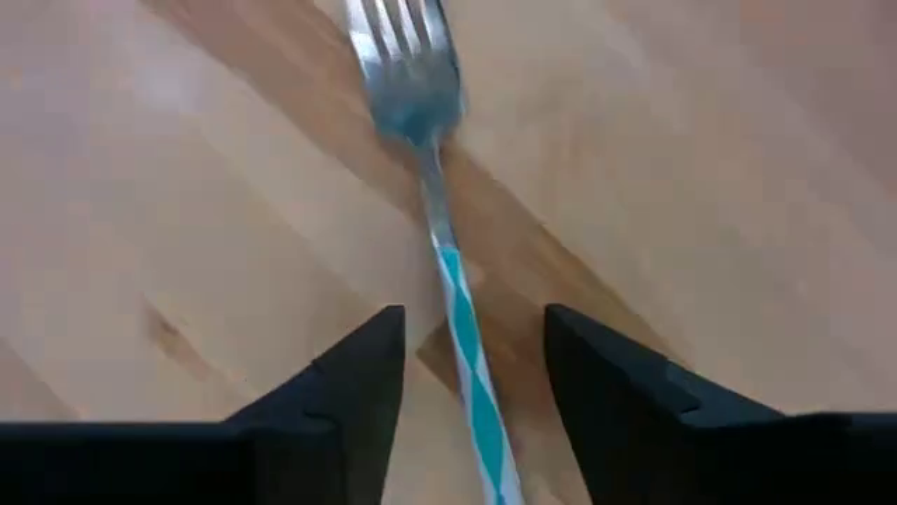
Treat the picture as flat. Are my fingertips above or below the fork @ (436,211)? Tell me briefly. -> The fingertips appear below the fork @ (436,211) in the picture.
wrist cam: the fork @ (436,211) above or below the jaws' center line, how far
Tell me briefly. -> Should be 25 mm up.
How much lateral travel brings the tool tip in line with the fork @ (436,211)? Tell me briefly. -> 13 mm left or so.
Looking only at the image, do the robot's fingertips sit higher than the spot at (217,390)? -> Yes.
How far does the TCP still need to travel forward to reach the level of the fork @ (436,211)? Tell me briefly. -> 16 mm along the approach axis.
